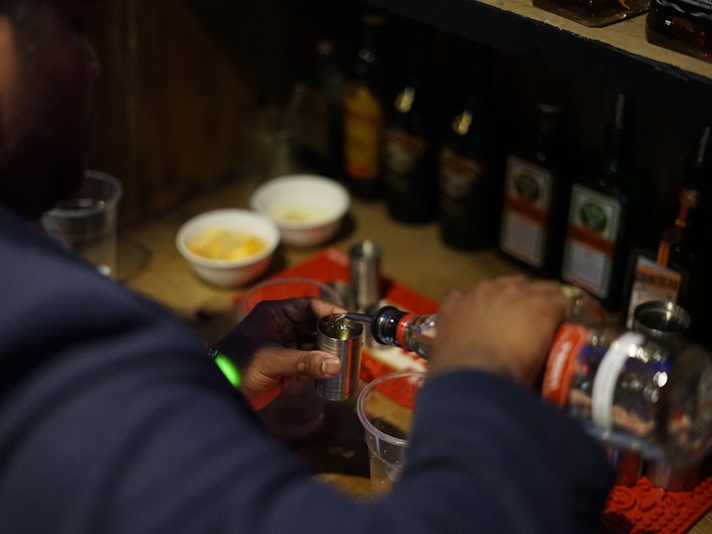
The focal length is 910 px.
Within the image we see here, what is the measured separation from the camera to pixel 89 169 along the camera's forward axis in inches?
54.1

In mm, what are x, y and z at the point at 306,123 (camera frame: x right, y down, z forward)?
(-88, -254, 1614)

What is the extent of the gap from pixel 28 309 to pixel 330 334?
40cm

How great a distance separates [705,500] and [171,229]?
0.88 m

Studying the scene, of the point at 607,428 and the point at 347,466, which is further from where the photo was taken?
the point at 347,466

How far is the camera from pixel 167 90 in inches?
55.5

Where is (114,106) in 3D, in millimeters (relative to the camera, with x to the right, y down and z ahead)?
(-360, -240, 1355)

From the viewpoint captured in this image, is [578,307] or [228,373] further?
[228,373]

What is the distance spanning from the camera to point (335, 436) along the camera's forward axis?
1062mm

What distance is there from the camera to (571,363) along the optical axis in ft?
2.27

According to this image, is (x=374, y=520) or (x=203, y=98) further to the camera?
(x=203, y=98)

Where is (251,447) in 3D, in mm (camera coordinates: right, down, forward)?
(-64, 111, 563)

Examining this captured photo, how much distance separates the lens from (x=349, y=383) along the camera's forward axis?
917mm

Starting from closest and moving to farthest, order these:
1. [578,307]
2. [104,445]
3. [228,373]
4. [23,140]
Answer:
[104,445] → [23,140] → [578,307] → [228,373]

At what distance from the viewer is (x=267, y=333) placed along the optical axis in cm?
94

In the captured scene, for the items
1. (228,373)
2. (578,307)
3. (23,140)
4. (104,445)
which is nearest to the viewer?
(104,445)

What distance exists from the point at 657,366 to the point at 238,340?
1.37 ft

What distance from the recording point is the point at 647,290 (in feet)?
3.67

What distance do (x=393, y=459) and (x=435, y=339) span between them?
9.6 inches

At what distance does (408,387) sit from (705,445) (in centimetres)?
37

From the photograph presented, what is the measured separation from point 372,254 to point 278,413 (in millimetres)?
302

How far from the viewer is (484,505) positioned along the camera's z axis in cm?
57

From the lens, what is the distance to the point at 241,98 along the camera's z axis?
153 centimetres
